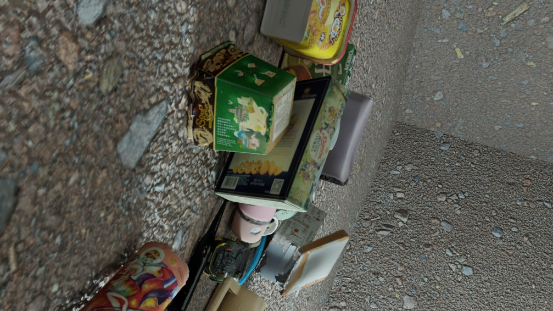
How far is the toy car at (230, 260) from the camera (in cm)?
85.9
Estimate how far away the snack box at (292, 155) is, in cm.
71.9
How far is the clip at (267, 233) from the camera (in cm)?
98.1
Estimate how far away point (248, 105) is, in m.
0.58
